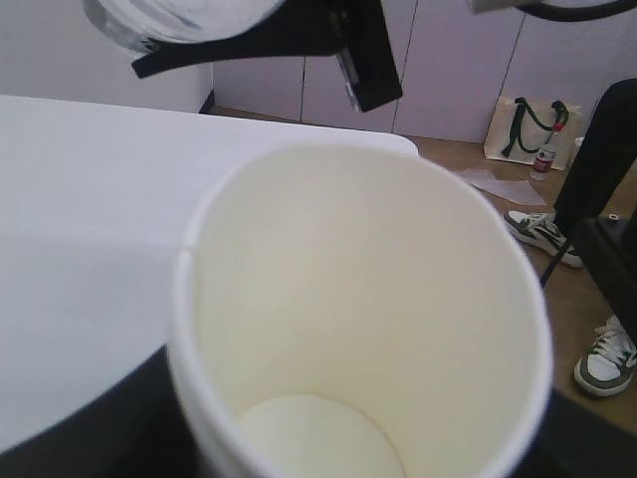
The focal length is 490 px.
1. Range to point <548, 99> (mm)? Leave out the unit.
1998
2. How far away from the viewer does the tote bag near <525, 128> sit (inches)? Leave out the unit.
79.0
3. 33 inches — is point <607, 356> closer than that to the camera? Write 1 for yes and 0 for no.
0
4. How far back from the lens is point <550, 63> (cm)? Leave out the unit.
191.6
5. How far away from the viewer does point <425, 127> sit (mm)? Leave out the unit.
2099
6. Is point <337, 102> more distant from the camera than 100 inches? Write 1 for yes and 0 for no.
0
